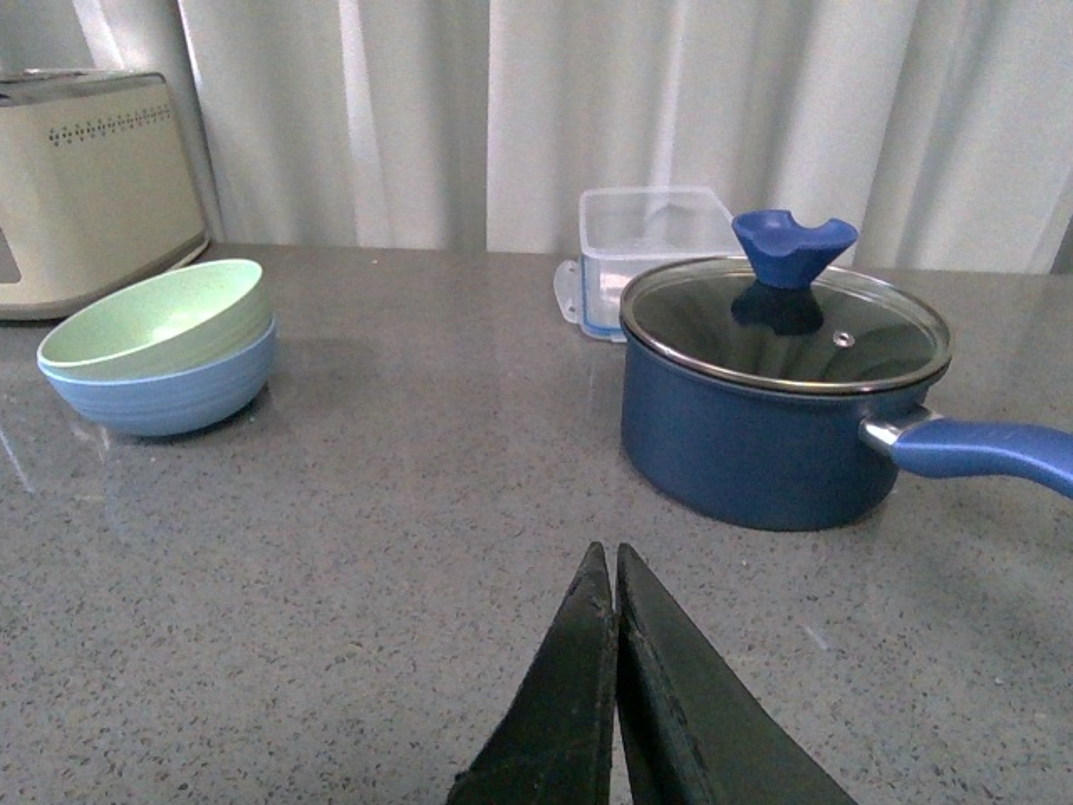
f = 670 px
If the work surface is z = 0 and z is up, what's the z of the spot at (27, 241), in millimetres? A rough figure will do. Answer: Relative to the work surface, the height of the spot at (27, 241) is 77 mm.
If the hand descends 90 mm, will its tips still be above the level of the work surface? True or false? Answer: true
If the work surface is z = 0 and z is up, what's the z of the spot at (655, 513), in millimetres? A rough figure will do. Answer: The spot at (655, 513) is 0 mm above the work surface.
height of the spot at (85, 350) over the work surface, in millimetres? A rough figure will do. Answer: The spot at (85, 350) is 49 mm above the work surface.
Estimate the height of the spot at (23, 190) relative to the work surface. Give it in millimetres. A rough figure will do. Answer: The spot at (23, 190) is 116 mm above the work surface.
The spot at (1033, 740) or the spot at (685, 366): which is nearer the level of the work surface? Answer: Of the spot at (1033, 740) and the spot at (685, 366), the spot at (1033, 740) is lower.
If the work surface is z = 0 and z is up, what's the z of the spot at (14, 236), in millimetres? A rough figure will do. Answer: Measured up from the work surface, the spot at (14, 236) is at 81 mm.
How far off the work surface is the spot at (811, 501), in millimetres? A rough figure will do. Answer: Relative to the work surface, the height of the spot at (811, 501) is 24 mm.
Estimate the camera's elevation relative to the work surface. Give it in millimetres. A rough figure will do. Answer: The camera is 234 mm above the work surface.
